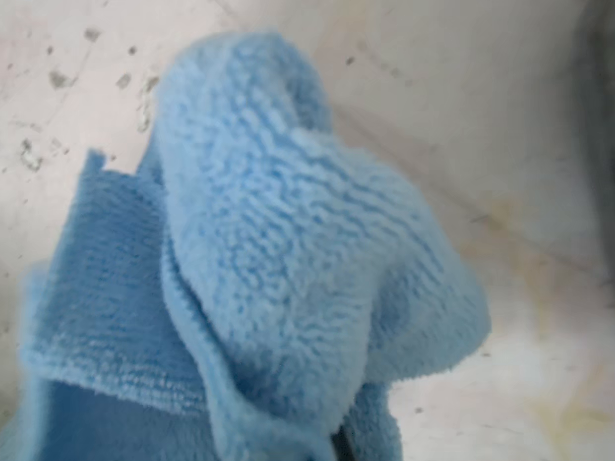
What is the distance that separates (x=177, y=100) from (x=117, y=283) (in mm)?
41

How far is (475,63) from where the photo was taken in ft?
0.348

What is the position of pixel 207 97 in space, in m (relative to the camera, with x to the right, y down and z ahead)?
(-0.018, -0.022, 0.058)

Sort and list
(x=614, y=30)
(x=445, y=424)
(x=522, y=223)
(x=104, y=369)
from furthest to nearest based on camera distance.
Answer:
(x=445, y=424)
(x=522, y=223)
(x=614, y=30)
(x=104, y=369)

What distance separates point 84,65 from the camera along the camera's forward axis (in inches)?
5.03

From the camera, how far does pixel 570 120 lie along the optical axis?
0.106 m

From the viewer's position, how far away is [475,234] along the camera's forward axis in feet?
0.394

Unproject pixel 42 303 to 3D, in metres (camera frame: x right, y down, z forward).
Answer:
(-0.056, 0.014, 0.066)

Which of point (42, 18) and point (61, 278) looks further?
point (42, 18)

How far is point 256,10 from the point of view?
11.2cm

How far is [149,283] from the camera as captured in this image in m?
0.076

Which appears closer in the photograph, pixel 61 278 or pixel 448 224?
pixel 61 278

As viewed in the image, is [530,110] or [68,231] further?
[530,110]

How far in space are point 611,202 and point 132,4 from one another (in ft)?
0.575

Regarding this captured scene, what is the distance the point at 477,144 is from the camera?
11.2 centimetres

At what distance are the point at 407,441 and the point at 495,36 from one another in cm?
14.5

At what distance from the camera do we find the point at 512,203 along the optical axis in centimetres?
11.6

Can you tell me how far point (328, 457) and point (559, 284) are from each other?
0.323 ft

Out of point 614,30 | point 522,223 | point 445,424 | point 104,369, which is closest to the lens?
point 104,369

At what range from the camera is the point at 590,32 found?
0.100 metres

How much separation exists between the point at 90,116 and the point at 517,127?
161 millimetres

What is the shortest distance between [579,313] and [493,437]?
0.056 m

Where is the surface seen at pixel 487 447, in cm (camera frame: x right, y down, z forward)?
(7.0, 7.9, 14.2)
